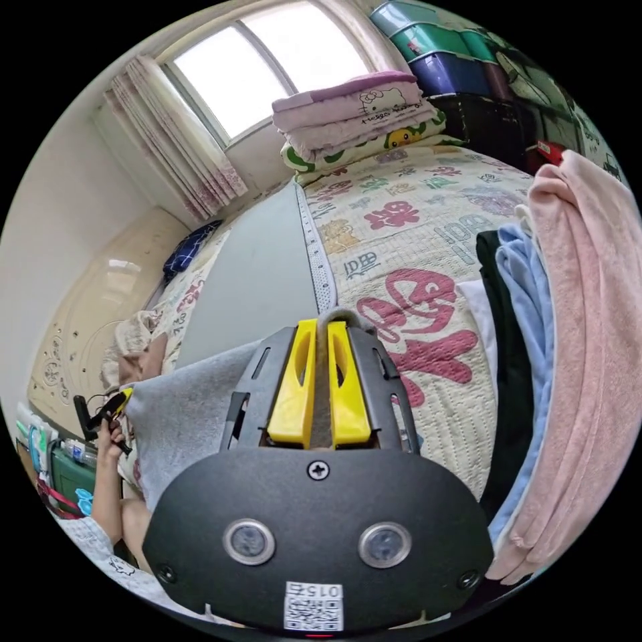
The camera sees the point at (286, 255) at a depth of 63.4 centimetres.
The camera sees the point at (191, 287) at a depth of 101.8 centimetres.
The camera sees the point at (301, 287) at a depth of 48.5 centimetres.
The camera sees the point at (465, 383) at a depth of 23.6 centimetres.
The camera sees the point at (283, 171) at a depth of 169.5 centimetres.
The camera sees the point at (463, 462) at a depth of 17.6 centimetres.
